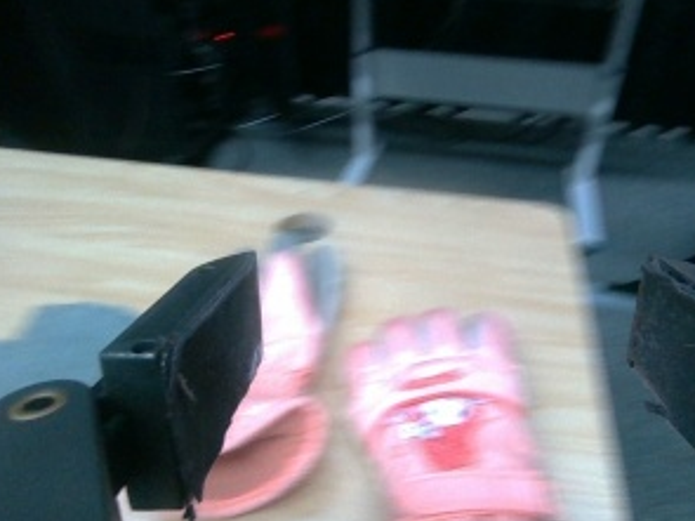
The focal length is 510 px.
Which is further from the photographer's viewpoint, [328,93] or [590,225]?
[328,93]

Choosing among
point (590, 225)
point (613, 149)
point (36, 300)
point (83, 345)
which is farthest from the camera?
point (613, 149)

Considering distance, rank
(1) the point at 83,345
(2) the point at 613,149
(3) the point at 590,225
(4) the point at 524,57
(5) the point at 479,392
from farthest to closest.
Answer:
(2) the point at 613,149 > (4) the point at 524,57 > (3) the point at 590,225 > (1) the point at 83,345 > (5) the point at 479,392

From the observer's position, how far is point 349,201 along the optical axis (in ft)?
1.705

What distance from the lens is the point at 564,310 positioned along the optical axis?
385 millimetres

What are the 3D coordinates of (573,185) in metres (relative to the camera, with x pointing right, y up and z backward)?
(0.733, 0.245, -1.595)

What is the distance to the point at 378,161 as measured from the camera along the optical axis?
1.827 m

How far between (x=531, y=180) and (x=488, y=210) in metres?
1.320

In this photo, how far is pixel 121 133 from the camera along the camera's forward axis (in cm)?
162.1

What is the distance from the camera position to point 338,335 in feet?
1.235

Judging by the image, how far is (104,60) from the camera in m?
1.495

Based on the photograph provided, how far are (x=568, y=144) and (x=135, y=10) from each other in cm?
149.4

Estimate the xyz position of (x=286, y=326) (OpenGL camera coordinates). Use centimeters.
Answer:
(-3.7, -4.1, -32.4)

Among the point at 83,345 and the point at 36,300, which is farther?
the point at 36,300

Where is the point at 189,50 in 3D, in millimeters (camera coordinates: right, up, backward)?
(-501, 673, -1690)

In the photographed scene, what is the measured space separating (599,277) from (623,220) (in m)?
0.303

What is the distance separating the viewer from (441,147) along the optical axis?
6.233 feet

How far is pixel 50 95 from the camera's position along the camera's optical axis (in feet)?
5.082

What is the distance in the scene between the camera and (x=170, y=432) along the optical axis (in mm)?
67

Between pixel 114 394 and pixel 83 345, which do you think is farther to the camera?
pixel 83 345

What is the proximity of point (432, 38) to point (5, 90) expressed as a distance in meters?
1.250

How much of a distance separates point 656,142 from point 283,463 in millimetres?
2077

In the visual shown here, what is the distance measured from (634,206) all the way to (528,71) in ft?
1.748
